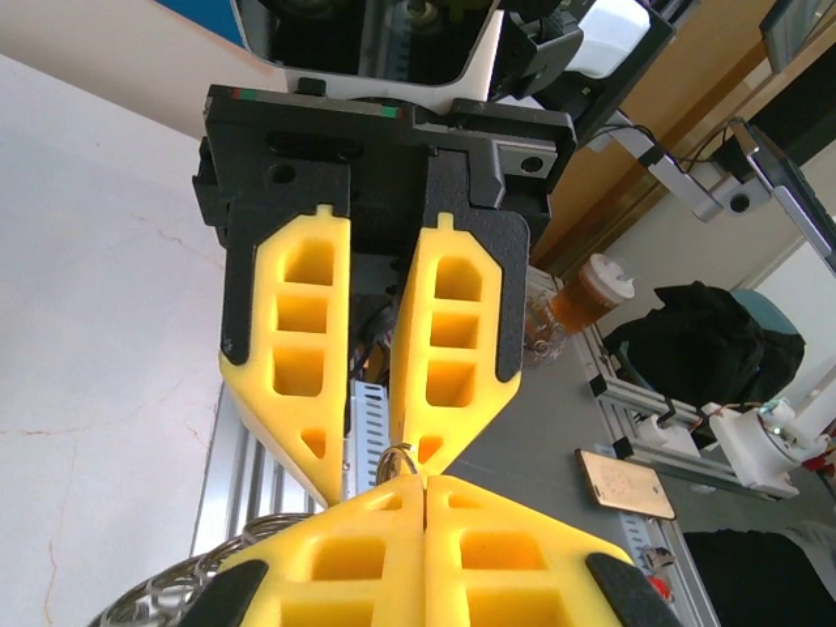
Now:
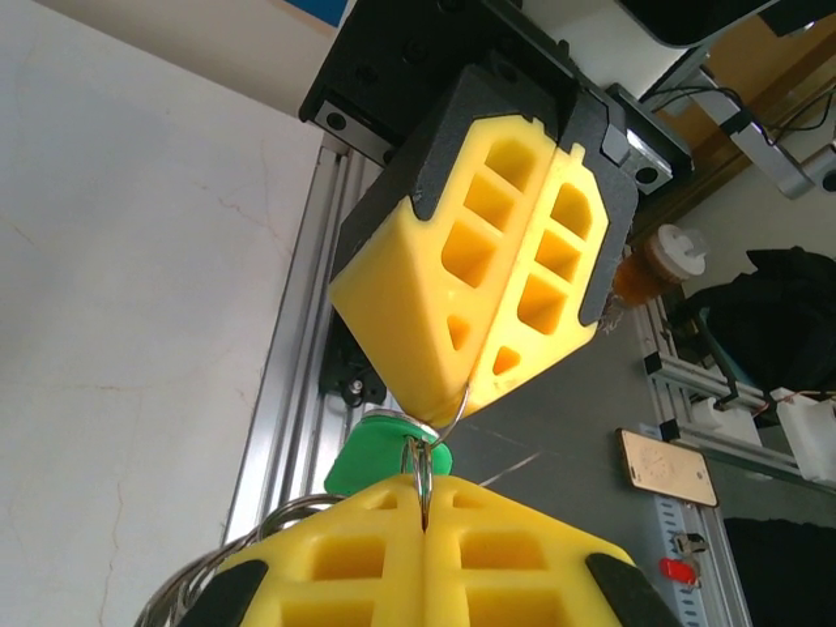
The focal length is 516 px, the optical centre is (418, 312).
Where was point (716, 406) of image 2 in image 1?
[658, 424]
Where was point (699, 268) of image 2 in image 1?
[630, 292]
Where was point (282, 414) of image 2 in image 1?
[240, 452]
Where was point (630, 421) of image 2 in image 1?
[585, 442]
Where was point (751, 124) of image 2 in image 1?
[664, 157]
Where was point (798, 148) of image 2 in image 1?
[706, 177]
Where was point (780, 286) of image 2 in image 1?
[688, 317]
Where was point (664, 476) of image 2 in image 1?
[625, 492]
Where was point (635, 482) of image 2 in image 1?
[600, 500]
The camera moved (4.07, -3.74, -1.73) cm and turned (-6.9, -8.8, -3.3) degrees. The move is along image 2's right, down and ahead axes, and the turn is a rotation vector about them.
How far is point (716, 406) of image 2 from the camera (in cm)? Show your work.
Same point in image 1: (658, 424)
Lens distortion: small
Without the rotation = (658, 424) rotated by (6.9, 8.8, 3.3) degrees = (750, 384)
Shift in x = 750 - 716 = 34 px
Pixels from centre = 750 - 418 = 332 px
Depth = (focal length * move right - pixels from centre * move ahead) / shift = (516 * 4.07 - 332 * (-1.73)) / 34 = (2100.12 - (-574.36)) / 34 = 2674.48 / 34 = 78.7 cm
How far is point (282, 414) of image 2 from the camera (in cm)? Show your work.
Same point in image 1: (240, 452)
Lens distortion: small
Without the rotation = (240, 452) rotated by (6.9, 8.8, 3.3) degrees = (322, 375)
Shift in x = 322 - 282 = 40 px
Pixels from centre = 322 - 418 = -96 px
Depth = (focal length * move right - pixels from centre * move ahead) / shift = (516 * 4.07 - (-96) * (-1.73)) / 40 = (2100.12 - 166.08) / 40 = 1934.04 / 40 = 48.4 cm
